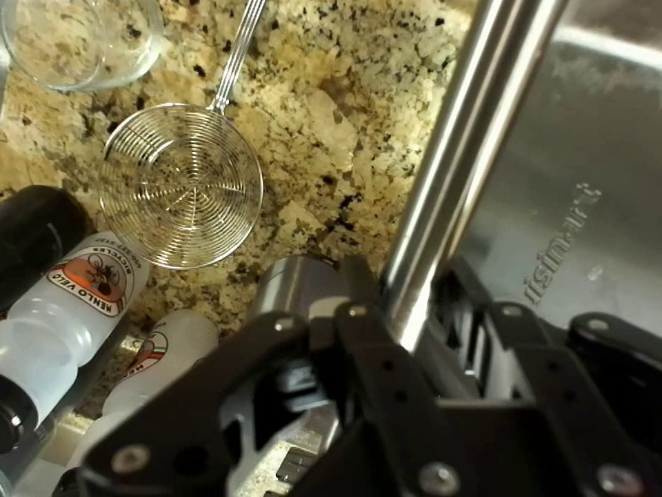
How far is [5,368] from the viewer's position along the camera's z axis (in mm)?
329

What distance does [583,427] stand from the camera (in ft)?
0.26

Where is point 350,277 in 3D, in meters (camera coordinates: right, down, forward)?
(0.006, 0.009, 0.149)

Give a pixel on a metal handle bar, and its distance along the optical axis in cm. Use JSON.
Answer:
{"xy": [455, 172], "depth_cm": 13.8}

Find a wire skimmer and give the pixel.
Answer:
(184, 186)

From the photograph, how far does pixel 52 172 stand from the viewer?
0.48 meters

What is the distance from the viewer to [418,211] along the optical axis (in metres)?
0.15

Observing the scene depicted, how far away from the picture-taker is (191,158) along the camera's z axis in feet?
1.49

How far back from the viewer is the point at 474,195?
0.464 feet

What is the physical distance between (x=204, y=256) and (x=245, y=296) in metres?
0.09

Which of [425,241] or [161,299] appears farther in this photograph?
[161,299]

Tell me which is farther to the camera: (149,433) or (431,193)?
(431,193)

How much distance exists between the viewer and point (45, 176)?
479 mm

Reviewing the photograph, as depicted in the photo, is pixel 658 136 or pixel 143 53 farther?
pixel 143 53

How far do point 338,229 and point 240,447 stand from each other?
0.38 meters

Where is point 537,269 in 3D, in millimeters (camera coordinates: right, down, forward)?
(101, 10, 252)

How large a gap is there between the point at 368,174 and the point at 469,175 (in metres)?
0.32

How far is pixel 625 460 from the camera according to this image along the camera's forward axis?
73 mm

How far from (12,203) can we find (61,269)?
79 mm
